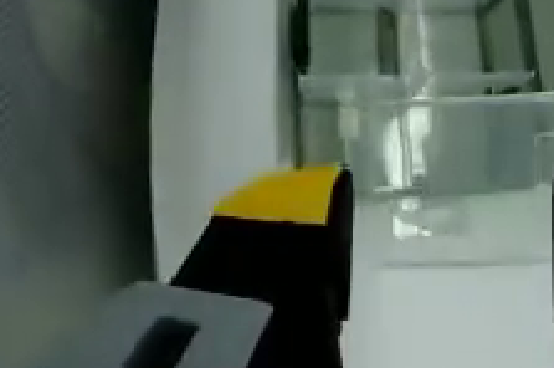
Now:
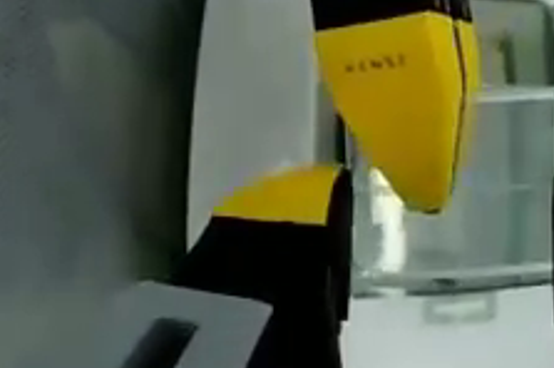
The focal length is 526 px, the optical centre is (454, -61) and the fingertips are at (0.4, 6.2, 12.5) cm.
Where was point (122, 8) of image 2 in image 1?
out of view
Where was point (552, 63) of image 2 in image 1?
out of view
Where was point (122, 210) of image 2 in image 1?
[84, 148]
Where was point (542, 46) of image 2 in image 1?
out of view
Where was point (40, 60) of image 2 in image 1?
out of view
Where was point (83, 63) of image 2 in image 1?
out of view
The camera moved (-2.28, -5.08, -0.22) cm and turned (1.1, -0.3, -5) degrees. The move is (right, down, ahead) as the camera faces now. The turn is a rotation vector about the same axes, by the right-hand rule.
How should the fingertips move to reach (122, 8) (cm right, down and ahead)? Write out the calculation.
In image 1: out of view, so can't triangulate
Depth by eye ~ 24.3 cm
Right of the camera ~ -18.0 cm
Down from the camera ~ 3.8 cm
From the fingertips = (right, down, depth) - fingertips = (-18.0, 3.8, 24.3) - (0.4, 6.2, 12.5) = (-18.4, -2.4, 11.8) cm
Is that point where the fingertips would close? no
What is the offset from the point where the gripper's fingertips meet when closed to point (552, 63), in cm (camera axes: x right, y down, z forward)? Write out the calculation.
In image 1: out of view, so can't triangulate
Depth by eye ~ 29.1 cm
Right of the camera ~ 5.6 cm
Down from the camera ~ 7.1 cm
From the fingertips = (right, down, depth) - fingertips = (5.6, 7.1, 29.1) - (0.4, 6.2, 12.5) = (5.2, 0.9, 16.6) cm
Is that point where the fingertips would close? no
